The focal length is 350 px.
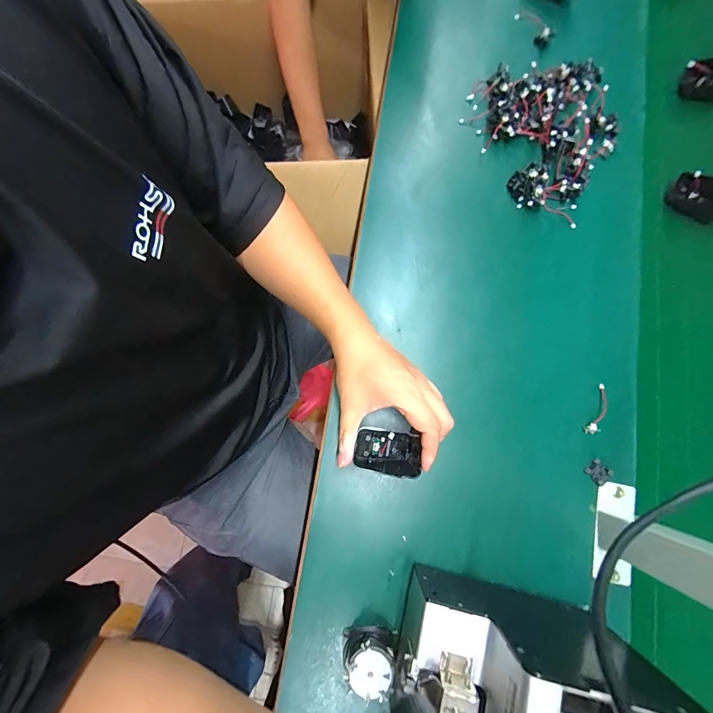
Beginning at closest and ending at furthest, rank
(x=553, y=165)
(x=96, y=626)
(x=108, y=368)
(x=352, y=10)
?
(x=108, y=368)
(x=96, y=626)
(x=553, y=165)
(x=352, y=10)

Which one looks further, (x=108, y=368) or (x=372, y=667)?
(x=372, y=667)

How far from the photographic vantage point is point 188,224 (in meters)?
0.277

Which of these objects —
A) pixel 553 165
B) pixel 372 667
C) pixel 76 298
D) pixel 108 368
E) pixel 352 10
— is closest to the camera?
pixel 76 298

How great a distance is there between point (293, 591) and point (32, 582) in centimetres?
22.6

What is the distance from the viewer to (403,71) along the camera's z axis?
48.2cm

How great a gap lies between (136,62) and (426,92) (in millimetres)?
378

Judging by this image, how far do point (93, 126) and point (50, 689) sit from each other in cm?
35.9

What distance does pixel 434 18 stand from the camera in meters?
0.505

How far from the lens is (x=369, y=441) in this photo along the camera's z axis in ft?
1.195

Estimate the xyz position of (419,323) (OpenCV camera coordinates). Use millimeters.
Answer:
(78, -41, 428)

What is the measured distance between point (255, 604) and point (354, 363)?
97.9cm

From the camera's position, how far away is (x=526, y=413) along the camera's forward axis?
1.389 ft

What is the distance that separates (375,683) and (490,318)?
397 mm

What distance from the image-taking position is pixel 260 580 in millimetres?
1011

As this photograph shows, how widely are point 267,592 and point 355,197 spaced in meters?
1.062

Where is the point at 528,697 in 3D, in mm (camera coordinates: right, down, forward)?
(123, 244, 249)

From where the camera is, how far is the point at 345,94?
0.920 meters

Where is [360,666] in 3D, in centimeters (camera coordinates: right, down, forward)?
(0.4, 29.4, 33.0)

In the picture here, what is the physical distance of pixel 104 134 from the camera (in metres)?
0.210

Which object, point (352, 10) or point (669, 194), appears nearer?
point (669, 194)

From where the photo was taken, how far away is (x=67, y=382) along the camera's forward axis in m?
0.202

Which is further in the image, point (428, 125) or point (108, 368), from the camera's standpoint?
point (428, 125)
